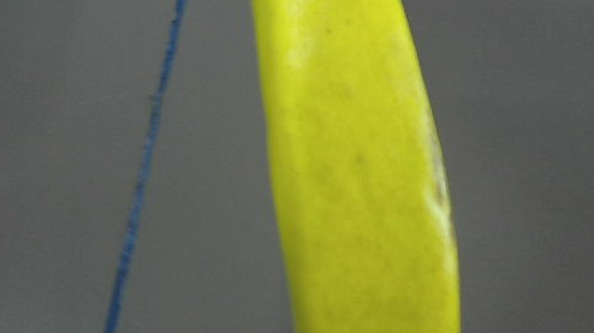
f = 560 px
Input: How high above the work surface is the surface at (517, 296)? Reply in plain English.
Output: It's 0.000 metres up.
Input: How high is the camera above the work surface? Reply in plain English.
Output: It's 0.339 metres up.
